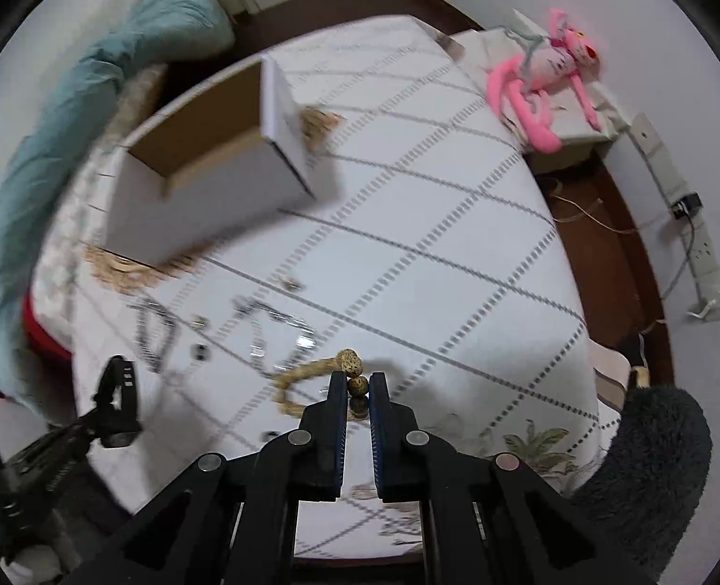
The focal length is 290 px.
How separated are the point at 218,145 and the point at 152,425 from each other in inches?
11.32

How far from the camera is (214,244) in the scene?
0.225 m

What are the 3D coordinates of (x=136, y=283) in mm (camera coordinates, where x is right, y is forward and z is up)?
(-234, 242, 12)

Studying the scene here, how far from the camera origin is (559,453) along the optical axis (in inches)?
5.41

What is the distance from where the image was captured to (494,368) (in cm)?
16.1

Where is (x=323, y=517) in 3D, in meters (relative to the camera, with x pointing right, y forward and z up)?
(-0.025, 0.160, -0.157)

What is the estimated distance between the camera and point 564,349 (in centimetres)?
15.2

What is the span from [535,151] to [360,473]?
0.601 m

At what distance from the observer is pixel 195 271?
224 millimetres

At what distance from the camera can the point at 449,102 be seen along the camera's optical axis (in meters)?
0.208

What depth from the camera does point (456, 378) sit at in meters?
0.165

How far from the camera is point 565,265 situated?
0.533ft

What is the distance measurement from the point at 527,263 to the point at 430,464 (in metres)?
0.154

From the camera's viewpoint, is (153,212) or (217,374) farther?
(217,374)

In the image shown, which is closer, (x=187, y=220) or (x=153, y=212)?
(x=153, y=212)

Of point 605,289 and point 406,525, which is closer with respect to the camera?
point 406,525

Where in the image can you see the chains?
(269, 335)

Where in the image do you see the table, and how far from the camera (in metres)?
(454, 249), 0.182 metres

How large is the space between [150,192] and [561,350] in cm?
39.1
